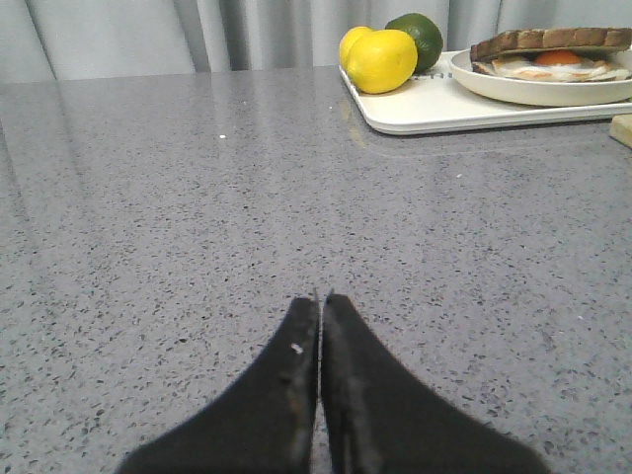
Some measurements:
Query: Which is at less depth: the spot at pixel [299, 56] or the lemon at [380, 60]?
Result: The lemon at [380, 60] is closer to the camera.
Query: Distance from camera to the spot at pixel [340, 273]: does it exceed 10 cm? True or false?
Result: true
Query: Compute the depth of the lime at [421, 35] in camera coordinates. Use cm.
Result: 55.6 cm, roughly.
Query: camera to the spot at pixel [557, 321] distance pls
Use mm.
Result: Depth: 205 mm.
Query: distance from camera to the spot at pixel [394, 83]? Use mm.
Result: Its depth is about 509 mm.
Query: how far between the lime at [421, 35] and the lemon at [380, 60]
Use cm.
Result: I'd say 9.7 cm.
